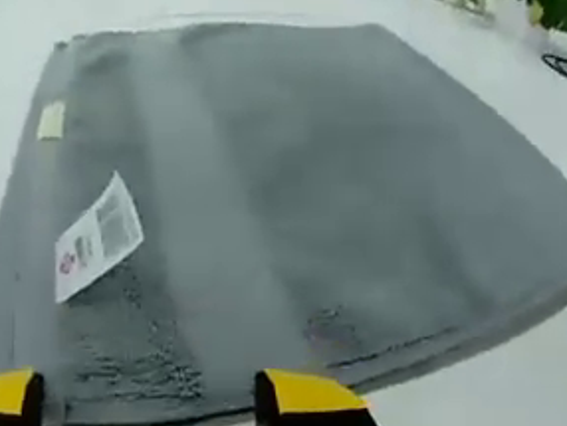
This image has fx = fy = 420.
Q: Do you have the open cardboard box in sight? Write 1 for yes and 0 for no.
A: 0
Q: how far apart the surface at column 137, row 298 and the surface at column 12, row 153
A: 12.9 cm
Q: If you stretched a string from the surface at column 332, row 153 straight to the small pale label @ column 50, row 121, how long would it be?
A: 18.0 cm
Q: How far is the white care tag from where the picture was taken?
A: 16.9 cm
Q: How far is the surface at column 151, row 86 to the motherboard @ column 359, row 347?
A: not in frame
Q: Find the grey towel. Give the pixel, then the depth in centimetres.
A: column 290, row 207, 21.2 cm
Q: In this picture, how far from the camera is the surface at column 474, row 106?
A: 36.5 cm
